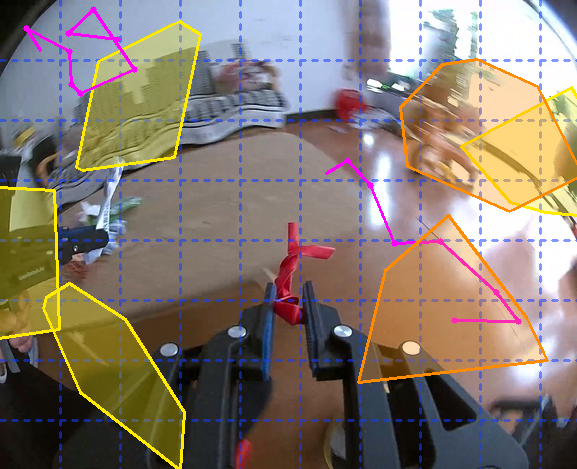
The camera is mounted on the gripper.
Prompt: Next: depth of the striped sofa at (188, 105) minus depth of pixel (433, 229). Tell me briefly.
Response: From the viewpoint, the striped sofa at (188, 105) is farther than pixel (433, 229) by approximately 16.4 cm.

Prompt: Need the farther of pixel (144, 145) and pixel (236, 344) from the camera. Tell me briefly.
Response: Of pixel (144, 145) and pixel (236, 344), the one with the larger depth is pixel (144, 145).

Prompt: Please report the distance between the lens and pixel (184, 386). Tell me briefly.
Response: Pixel (184, 386) lies at roughly 5.8 cm from the camera.

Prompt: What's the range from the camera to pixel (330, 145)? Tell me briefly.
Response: Measured from the camera, pixel (330, 145) is 159.0 cm away.

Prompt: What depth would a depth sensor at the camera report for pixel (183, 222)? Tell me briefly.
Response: Pixel (183, 222) is at a depth of 39.6 cm.

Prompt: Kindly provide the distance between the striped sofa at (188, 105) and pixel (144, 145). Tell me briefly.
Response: Taking depth into account, the striped sofa at (188, 105) and pixel (144, 145) are 42.4 cm apart.

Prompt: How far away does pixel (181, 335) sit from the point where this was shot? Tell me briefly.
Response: Pixel (181, 335) sits 61.0 cm from the camera.

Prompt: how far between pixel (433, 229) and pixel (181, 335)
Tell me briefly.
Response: Between pixel (433, 229) and pixel (181, 335), the distance is 117.9 cm.

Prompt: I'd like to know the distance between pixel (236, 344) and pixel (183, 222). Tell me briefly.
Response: The real-world distance between pixel (236, 344) and pixel (183, 222) is approximately 38.1 cm.

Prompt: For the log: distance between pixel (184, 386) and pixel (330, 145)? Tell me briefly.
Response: From pixel (184, 386) to pixel (330, 145) it is 174.5 cm.

